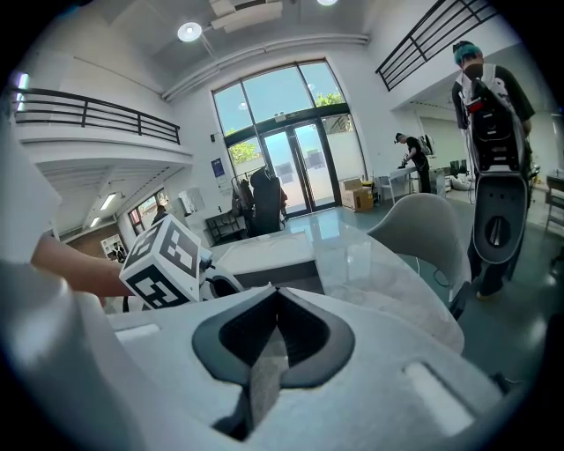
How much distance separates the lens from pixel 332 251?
0.377 meters

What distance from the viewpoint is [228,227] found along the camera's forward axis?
11.316 ft

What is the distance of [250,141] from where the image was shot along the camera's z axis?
3.162 meters

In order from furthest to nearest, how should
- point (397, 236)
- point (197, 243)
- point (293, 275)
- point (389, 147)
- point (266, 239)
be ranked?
point (389, 147) > point (397, 236) > point (266, 239) > point (293, 275) > point (197, 243)

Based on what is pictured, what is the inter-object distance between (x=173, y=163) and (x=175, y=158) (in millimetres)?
129

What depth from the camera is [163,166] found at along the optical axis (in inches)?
100.84

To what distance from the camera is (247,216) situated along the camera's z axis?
10.445 feet

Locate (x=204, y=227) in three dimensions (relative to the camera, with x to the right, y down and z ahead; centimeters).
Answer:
(-206.0, 11.7, 333.0)

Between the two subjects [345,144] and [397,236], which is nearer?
[397,236]

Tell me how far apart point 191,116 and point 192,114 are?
59mm

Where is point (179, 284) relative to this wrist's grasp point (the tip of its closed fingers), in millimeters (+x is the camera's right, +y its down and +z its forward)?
(-88, 4, -6)

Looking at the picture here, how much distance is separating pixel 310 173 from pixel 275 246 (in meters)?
3.354

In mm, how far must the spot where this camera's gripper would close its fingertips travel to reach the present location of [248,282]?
209

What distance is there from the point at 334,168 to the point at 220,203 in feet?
10.351

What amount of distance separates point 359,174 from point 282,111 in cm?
266.4

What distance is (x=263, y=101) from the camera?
9.257 feet

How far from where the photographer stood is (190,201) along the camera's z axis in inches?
126.14

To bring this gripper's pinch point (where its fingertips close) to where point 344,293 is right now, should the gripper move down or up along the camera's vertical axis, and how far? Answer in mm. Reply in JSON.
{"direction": "down", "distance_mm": 82}

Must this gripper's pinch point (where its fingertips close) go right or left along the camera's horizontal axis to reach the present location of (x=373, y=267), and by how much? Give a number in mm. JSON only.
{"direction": "right", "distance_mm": 215}

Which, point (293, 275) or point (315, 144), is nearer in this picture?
point (293, 275)

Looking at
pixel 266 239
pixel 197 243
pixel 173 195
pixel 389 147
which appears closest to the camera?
pixel 197 243

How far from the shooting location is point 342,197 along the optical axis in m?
3.182

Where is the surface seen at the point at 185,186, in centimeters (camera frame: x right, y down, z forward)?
(-279.2, -108.8, 334.7)

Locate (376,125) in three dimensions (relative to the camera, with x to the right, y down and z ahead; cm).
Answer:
(241.1, -246.8, 247.2)

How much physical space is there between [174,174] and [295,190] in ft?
11.931

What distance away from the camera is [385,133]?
2483 mm

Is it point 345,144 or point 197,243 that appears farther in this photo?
point 345,144
